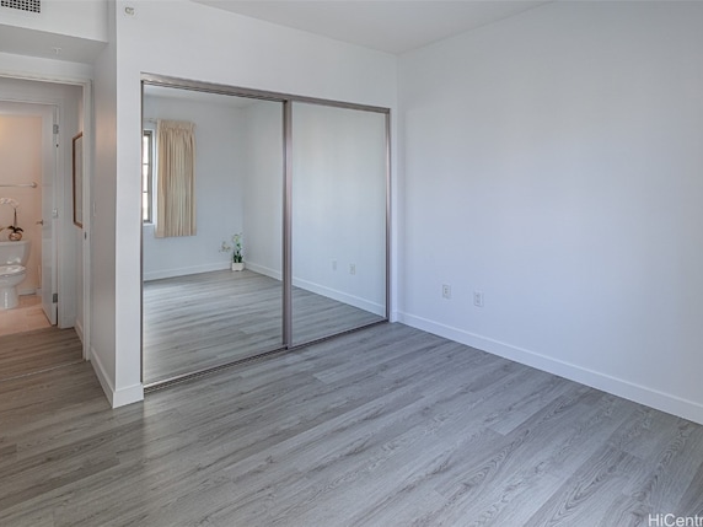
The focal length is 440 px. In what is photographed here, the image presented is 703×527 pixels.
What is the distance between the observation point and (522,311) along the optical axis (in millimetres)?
3483

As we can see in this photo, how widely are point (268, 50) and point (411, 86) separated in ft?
4.76

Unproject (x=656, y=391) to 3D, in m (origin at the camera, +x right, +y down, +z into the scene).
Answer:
(1.92, 0.80, 2.76)

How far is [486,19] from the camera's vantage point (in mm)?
3371

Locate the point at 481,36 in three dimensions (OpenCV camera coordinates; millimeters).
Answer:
(1044, -1829, 3543)

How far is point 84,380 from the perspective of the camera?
10.5 feet

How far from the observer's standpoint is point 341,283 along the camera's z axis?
4302 mm

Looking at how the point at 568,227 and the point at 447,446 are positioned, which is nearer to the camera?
the point at 447,446

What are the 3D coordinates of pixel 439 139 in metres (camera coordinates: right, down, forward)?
(0.79, -1.12, 3.97)

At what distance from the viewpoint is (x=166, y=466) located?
2.20 m

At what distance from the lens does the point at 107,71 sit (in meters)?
2.89

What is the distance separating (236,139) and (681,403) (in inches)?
142

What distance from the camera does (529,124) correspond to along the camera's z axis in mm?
3301

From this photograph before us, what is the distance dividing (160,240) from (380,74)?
2.51 m

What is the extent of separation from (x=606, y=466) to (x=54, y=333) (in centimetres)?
455

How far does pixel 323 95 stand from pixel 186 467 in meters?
2.97

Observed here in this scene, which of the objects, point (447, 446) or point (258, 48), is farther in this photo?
point (258, 48)

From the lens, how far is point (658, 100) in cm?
263

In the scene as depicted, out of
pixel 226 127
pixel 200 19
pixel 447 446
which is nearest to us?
pixel 447 446

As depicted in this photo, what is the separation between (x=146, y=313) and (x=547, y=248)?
297 centimetres

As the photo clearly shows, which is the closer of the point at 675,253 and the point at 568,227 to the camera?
the point at 675,253

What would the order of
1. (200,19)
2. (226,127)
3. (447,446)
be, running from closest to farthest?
(447,446)
(200,19)
(226,127)

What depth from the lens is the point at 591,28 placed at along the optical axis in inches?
114
